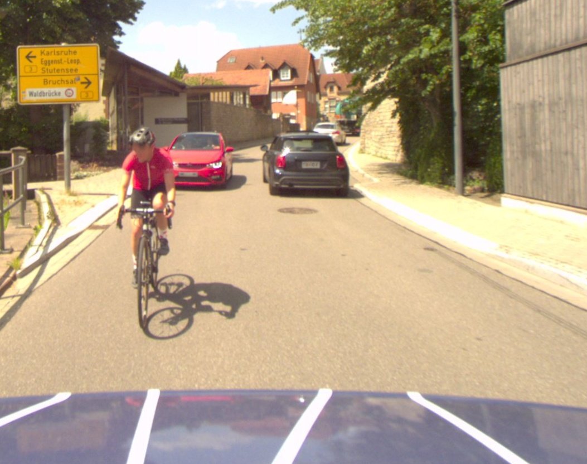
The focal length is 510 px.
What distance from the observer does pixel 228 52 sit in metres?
68.2

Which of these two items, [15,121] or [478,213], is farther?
[15,121]

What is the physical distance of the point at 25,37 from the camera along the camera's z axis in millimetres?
17835

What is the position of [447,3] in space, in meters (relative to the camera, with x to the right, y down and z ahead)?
(3.37, -5.26, 12.30)

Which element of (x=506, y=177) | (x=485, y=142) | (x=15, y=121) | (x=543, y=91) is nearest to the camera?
(x=543, y=91)

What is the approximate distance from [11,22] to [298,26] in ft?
41.8

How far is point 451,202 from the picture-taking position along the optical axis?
39.5ft

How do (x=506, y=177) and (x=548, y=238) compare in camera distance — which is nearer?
(x=548, y=238)

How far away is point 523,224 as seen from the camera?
31.2 feet

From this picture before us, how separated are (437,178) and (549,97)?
16.1 feet

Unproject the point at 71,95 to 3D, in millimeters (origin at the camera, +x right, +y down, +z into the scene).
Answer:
(-4644, -2780, 9622)

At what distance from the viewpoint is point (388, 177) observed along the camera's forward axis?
16724mm

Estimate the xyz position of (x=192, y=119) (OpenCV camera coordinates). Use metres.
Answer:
(-6.11, -6.62, 29.44)

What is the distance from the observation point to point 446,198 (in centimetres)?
1264

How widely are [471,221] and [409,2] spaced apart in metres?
5.40

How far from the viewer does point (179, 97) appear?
25582mm

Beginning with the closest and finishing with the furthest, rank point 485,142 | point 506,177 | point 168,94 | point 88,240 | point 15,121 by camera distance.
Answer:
point 88,240 → point 506,177 → point 485,142 → point 15,121 → point 168,94

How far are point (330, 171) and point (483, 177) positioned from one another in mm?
4511

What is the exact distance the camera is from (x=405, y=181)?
50.2 ft

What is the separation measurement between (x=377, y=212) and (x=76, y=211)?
237 inches

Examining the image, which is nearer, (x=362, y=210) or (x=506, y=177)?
(x=506, y=177)

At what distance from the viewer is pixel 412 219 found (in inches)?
404

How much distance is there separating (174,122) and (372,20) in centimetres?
1604
